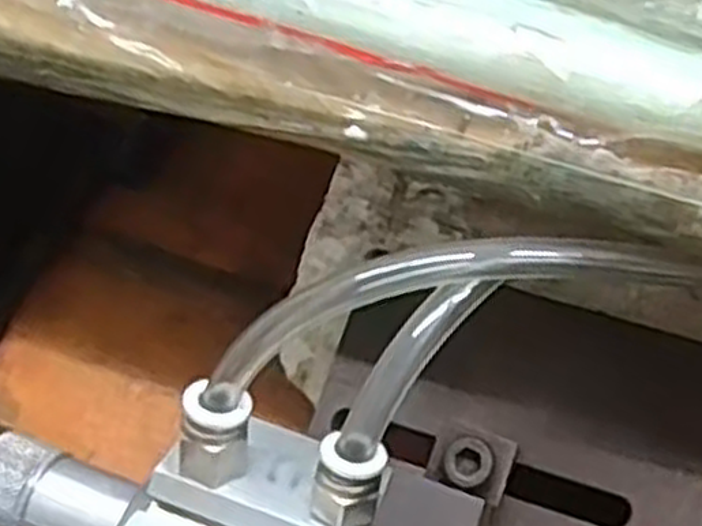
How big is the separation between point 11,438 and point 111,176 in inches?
5.48

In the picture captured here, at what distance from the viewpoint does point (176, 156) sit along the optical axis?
372mm

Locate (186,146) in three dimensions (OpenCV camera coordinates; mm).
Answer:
(-60, -43, 373)

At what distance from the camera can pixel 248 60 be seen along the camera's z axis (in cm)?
21.7

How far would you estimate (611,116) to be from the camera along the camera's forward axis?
0.631 feet

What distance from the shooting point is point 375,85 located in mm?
211

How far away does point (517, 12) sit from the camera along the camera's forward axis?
0.20m

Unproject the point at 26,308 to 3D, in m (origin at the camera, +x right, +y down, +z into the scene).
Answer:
(-0.111, 0.016, 0.352)

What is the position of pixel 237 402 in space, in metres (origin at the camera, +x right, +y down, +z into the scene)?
(-0.023, 0.030, 0.213)

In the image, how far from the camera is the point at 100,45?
0.23 m

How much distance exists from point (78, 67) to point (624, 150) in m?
0.12

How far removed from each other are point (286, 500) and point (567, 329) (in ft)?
0.44

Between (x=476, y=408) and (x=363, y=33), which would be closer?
(x=363, y=33)

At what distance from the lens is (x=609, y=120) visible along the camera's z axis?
193mm

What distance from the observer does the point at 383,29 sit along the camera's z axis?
207 millimetres

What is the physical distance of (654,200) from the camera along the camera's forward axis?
0.20 metres

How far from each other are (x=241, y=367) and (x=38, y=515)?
7.3 cm

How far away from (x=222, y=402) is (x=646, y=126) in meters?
0.10
